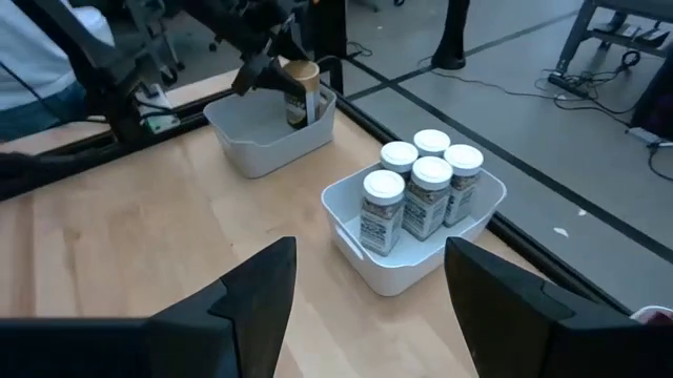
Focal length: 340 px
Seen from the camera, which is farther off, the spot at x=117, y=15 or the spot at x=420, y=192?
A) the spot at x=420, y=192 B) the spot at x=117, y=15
B
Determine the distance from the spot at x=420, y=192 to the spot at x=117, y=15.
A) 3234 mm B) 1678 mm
A
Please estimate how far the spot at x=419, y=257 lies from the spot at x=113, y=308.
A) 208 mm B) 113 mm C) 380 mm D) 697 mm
C
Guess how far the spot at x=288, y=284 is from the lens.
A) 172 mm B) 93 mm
B
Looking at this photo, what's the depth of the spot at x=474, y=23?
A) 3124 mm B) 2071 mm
A
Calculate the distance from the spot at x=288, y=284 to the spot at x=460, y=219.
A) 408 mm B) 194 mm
A
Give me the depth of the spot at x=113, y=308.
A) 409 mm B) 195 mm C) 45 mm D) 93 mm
A
